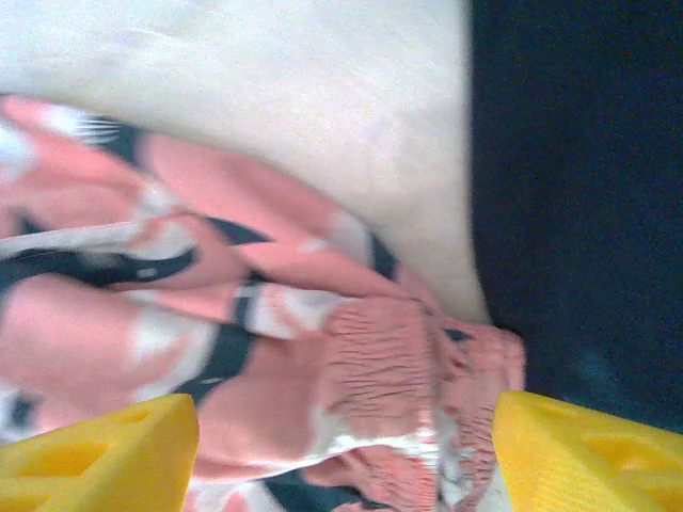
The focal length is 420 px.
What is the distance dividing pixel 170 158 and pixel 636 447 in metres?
0.16

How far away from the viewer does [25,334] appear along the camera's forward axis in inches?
5.58

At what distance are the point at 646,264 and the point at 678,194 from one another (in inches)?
0.94

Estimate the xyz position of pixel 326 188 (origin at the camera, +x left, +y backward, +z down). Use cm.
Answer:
(0.4, -16.6, -2.7)

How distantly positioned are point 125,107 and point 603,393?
0.723 ft

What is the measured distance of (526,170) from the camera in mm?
142

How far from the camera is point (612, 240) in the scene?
141mm

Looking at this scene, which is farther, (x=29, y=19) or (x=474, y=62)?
(x=29, y=19)

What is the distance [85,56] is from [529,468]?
211 mm

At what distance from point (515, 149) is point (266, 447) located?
0.405 ft

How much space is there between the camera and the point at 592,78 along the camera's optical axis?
0.13 metres

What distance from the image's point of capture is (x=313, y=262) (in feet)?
0.50

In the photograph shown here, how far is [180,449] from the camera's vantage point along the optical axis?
8.6 centimetres

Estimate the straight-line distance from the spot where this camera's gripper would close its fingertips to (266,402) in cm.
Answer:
4.6

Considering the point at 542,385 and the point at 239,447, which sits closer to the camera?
the point at 239,447

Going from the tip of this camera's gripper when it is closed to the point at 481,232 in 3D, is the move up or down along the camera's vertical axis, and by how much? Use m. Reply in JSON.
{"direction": "up", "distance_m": 0.044}

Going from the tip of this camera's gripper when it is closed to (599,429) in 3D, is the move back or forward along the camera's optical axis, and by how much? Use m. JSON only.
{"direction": "back", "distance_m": 0.022}

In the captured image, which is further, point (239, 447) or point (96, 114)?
point (96, 114)

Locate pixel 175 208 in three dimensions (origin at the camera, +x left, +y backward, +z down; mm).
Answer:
(64, -167, -20)

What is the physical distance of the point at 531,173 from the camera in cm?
14.2

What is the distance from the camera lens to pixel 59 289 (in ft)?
0.49

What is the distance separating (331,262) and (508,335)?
7.2cm

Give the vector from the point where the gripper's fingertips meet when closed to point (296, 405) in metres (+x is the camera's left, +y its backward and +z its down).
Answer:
(0.014, -0.038, 0.011)

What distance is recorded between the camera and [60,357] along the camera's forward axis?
0.14 m

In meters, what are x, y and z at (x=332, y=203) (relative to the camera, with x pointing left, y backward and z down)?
(0.002, -0.167, -0.022)
